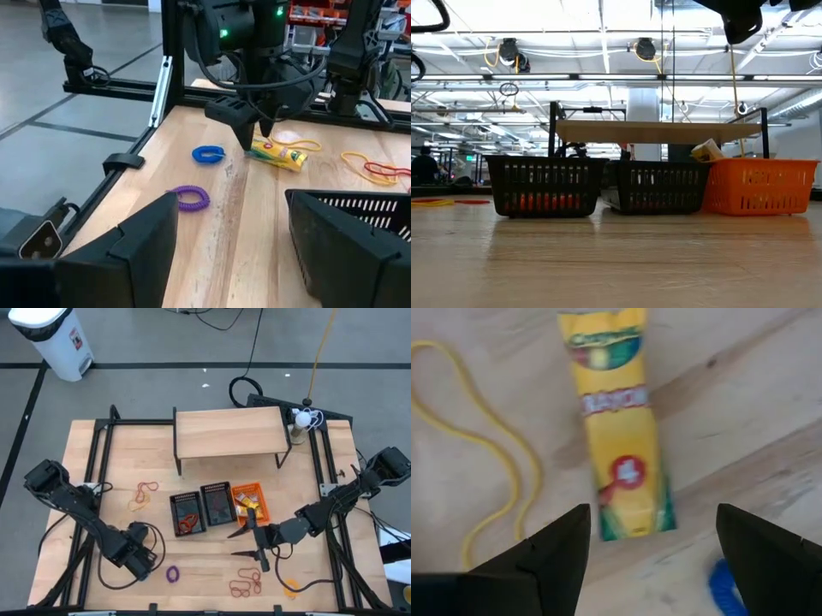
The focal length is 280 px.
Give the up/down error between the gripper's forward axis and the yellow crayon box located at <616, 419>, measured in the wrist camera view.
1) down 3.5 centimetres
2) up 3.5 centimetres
2)
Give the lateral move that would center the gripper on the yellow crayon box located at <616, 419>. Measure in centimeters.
left 1.5 centimetres
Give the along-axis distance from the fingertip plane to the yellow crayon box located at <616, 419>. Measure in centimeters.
1.0 centimetres
